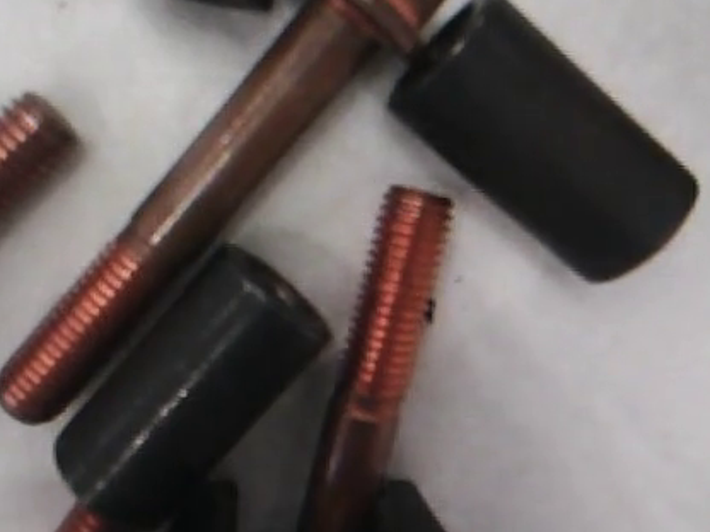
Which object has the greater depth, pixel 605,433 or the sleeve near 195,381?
Pixel 605,433.
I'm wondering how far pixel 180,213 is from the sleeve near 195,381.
0.8 in.
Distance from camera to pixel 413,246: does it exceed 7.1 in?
No.
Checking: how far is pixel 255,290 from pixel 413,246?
0.8 in.
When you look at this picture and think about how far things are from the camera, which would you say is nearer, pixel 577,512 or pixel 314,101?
Pixel 314,101.
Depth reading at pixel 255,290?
3.7 in.
